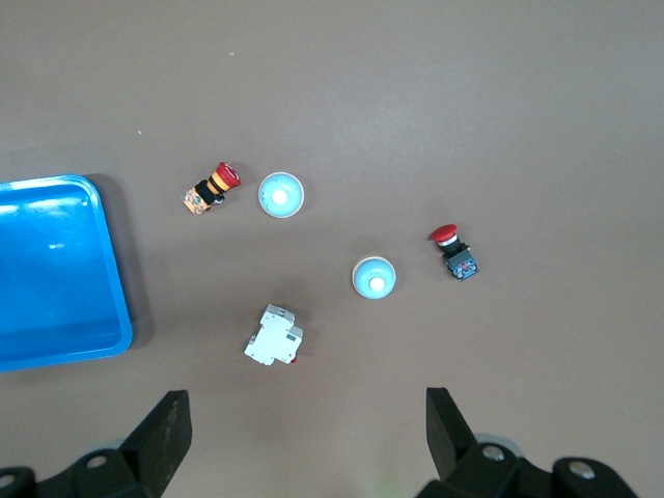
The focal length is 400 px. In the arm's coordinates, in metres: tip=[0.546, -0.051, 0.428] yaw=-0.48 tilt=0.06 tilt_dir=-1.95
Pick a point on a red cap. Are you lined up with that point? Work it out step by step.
Red cap: pixel (446, 232)
Going straight down, the gripper lands at: (322, 240)
Error right in the image ~ 0.175 m
Error up in the image ~ 0.013 m
Image right, in the arm's axes = (cos(yaw), sin(yaw)) = (cos(-0.48), sin(-0.48)) = (0.887, -0.462)
Image up, in the arm's axes = (-sin(yaw), cos(yaw)) = (0.462, 0.887)
Move = error right * image right + error up * image up = 0.175 * (0.887, -0.462) + 0.013 * (0.462, 0.887) = (0.161, -0.069) m
Target = tip + move = (0.546, -0.051) + (0.161, -0.069) = (0.707, -0.120) m
Length of the move = sqrt(0.161**2 + (-0.069)**2) = 0.175 m
Lined up (within 0.02 m)? 0.175 >= 0.02, so no
